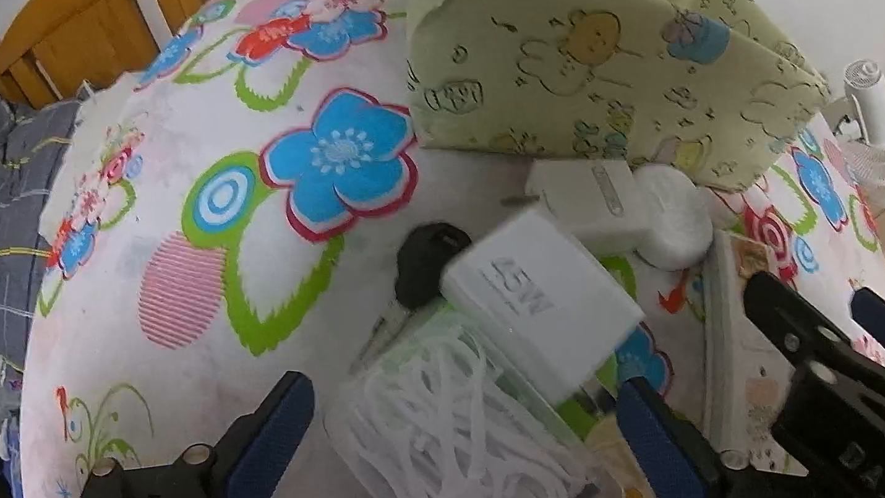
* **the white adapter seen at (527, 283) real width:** 5.7cm
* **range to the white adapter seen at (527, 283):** 12.2cm
